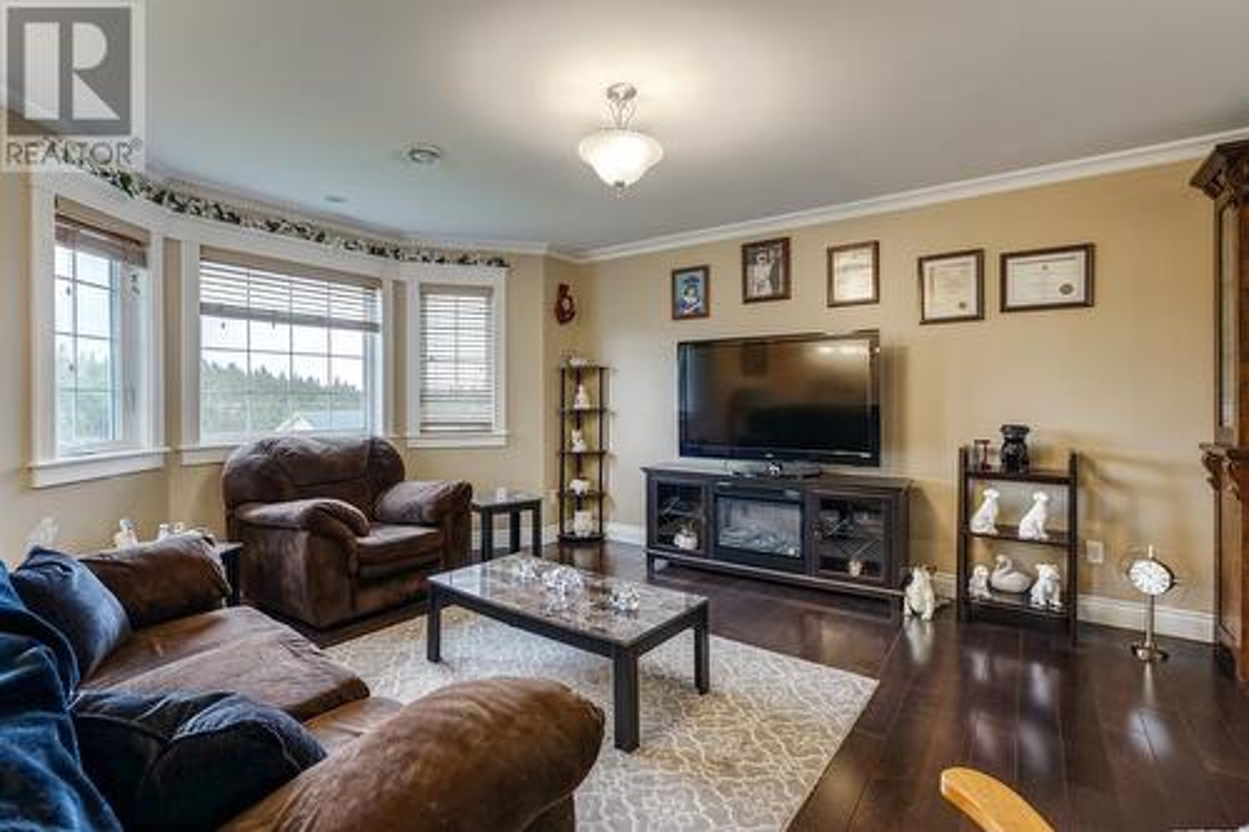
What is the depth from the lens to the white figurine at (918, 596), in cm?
341.2
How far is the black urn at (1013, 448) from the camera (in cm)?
326.6
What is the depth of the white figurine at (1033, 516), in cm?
316.6
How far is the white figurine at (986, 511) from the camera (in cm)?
332.8
